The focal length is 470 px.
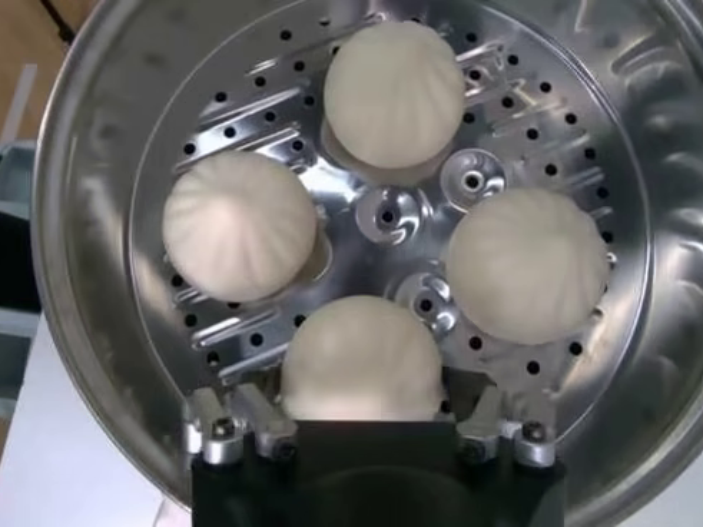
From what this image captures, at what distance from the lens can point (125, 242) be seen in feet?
0.783

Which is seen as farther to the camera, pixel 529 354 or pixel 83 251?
pixel 529 354

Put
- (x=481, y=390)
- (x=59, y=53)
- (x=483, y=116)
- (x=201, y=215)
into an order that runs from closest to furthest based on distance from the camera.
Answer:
(x=481, y=390) → (x=201, y=215) → (x=483, y=116) → (x=59, y=53)

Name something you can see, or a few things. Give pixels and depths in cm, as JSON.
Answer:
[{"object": "baozi", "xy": [361, 358], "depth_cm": 22.6}]

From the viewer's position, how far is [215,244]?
0.697 feet

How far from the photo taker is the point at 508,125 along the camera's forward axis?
0.265 m

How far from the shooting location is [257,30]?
276 millimetres

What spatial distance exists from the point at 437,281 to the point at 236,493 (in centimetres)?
15.5

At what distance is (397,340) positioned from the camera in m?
0.229

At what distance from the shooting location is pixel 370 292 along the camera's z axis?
24.9cm

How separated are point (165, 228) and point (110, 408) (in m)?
0.088

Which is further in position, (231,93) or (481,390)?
(231,93)

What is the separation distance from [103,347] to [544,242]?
0.191m

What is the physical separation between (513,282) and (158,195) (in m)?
0.192

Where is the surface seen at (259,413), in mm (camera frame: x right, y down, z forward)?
(-31, 51, 159)

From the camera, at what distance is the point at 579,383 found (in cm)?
23.7

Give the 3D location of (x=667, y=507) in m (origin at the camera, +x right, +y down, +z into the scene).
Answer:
(0.244, 0.189, 0.364)

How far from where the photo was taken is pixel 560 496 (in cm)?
13.5
